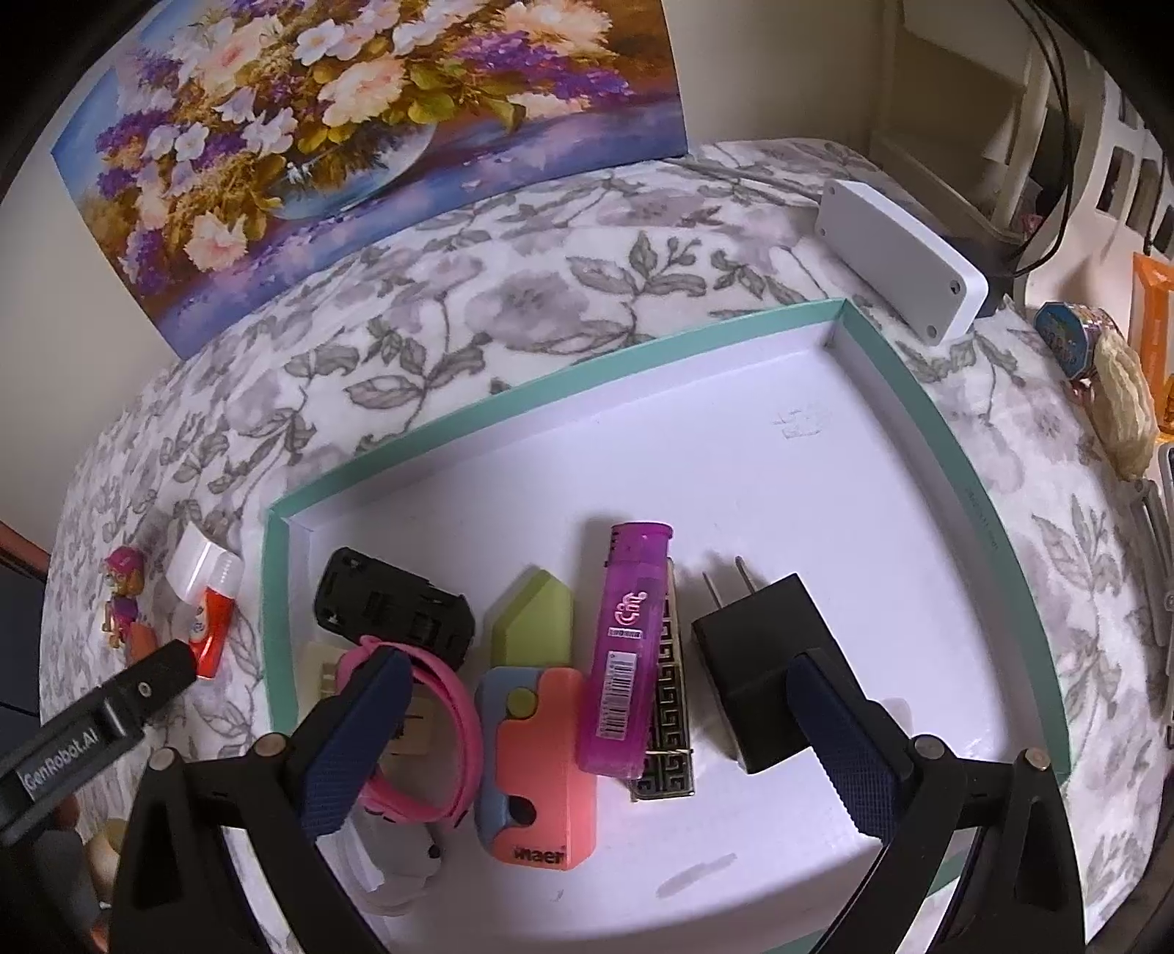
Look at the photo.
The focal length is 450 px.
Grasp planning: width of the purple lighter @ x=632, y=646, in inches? Best guess: 0.7 in.
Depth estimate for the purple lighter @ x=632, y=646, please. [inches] 5.0 in, roughly.
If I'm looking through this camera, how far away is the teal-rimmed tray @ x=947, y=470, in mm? About 138 mm from the camera.
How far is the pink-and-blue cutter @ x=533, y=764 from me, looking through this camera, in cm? 12.4 cm from the camera.
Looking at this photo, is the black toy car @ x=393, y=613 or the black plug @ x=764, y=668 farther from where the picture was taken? Probably the black toy car.
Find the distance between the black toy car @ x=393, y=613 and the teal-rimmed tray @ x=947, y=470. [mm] Just about 218 mm.
